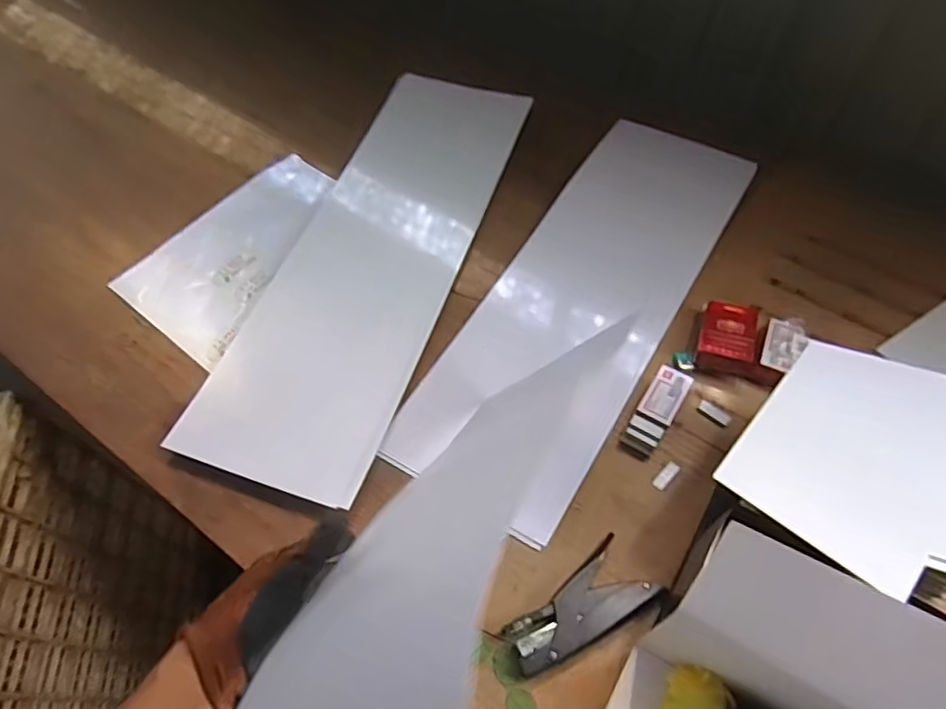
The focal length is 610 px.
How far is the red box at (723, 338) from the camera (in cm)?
69.7
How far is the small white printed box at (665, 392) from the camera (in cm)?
67.5
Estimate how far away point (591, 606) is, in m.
0.550
